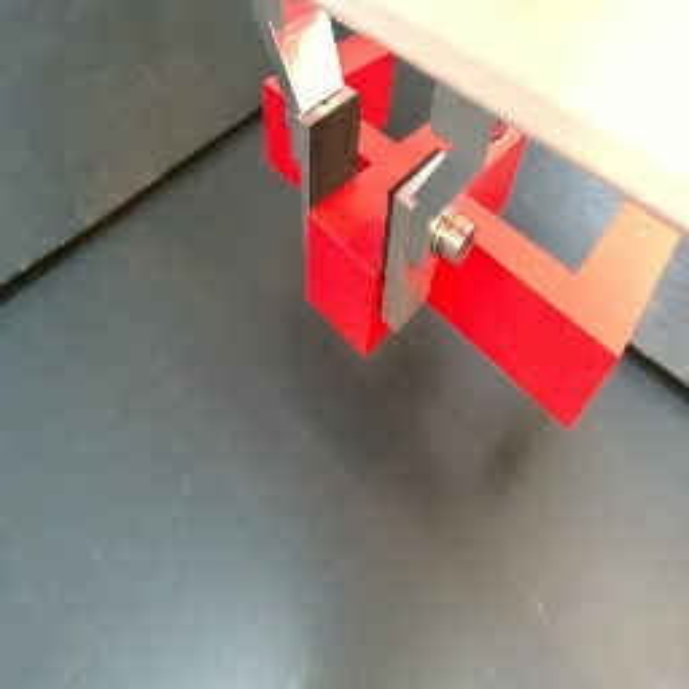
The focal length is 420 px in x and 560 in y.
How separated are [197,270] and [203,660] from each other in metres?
0.145

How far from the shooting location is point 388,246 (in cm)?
12.9

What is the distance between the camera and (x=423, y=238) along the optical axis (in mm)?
119

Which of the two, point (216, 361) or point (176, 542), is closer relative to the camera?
point (176, 542)

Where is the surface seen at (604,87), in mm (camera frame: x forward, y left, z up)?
(60, -39, 28)

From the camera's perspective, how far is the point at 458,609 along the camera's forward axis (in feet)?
0.521

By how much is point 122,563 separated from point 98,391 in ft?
0.211

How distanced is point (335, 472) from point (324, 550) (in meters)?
0.026

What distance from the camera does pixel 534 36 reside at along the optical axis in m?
0.065

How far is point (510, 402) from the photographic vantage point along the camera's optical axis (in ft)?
0.667

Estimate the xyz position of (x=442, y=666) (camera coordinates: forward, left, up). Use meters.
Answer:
(0.150, -0.038, -0.086)

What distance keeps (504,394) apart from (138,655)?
175 mm

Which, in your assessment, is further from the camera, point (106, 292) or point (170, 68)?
point (170, 68)

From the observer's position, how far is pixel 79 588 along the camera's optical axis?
15.5 cm

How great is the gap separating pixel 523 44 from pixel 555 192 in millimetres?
189

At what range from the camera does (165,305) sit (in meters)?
0.219

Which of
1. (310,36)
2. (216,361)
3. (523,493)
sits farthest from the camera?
(216,361)

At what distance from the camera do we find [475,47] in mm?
69

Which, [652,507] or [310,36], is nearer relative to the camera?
[310,36]

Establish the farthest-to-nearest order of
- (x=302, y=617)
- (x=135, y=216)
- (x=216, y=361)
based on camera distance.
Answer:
(x=135, y=216), (x=216, y=361), (x=302, y=617)

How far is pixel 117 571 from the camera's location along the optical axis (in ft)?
0.521

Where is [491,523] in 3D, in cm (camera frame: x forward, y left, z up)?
(17.5, -6.5, -5.5)
